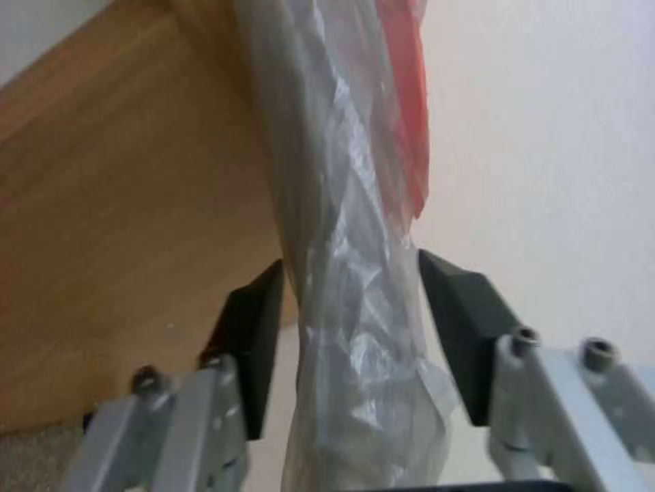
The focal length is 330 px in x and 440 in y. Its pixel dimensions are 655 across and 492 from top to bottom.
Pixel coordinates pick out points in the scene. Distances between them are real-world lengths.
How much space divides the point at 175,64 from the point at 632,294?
1.296ft

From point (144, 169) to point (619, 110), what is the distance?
16.79 inches

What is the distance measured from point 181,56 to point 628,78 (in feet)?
1.413

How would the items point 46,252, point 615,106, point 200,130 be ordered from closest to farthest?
point 200,130
point 46,252
point 615,106

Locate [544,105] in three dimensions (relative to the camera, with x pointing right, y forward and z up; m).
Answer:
(0.231, 0.352, 0.115)

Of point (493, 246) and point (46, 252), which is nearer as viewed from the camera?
point (46, 252)

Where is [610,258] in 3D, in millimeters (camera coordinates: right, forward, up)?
(270, 314, -8)

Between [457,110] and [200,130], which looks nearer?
[200,130]

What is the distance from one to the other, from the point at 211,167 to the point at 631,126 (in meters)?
0.404

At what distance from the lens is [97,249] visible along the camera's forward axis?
149 mm

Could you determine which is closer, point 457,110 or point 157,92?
point 157,92

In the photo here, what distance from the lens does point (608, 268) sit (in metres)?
0.313

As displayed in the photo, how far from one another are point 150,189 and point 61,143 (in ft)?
0.106

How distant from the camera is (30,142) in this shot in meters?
0.097

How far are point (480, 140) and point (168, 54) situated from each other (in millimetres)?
349

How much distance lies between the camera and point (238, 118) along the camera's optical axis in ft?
0.379

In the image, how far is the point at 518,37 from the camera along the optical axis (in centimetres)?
37.0

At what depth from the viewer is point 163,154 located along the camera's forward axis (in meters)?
0.118

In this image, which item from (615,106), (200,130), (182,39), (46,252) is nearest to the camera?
(182,39)

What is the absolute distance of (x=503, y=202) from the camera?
1.141ft

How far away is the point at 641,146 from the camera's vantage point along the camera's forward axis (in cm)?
32.1

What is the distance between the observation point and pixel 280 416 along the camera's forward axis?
376 mm

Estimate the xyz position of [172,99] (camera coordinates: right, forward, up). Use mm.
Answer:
(-48, 102, 35)
